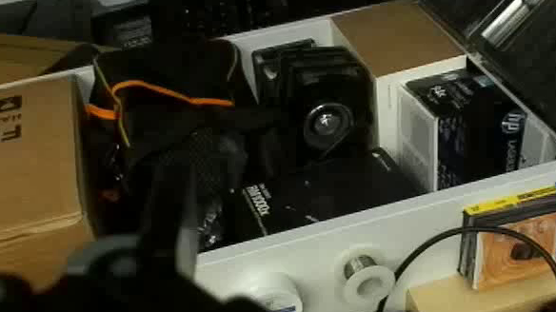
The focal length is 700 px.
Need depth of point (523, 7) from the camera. 31.6 in
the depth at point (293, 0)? 43.8 in
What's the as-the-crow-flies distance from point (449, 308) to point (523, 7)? 13.9 in
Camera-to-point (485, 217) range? 27.1 in
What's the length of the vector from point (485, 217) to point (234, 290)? 10.1 in
